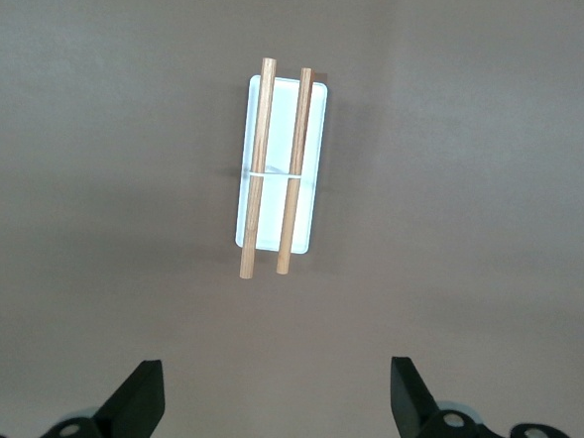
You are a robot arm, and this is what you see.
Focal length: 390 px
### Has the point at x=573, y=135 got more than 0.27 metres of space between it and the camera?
yes

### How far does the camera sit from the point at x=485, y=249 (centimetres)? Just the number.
56.2

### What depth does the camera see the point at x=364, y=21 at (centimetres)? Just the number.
50.9

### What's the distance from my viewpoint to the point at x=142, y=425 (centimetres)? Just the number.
13.1

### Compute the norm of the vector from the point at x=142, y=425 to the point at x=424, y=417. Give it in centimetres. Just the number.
9.3

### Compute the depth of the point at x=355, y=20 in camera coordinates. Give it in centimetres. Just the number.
50.9

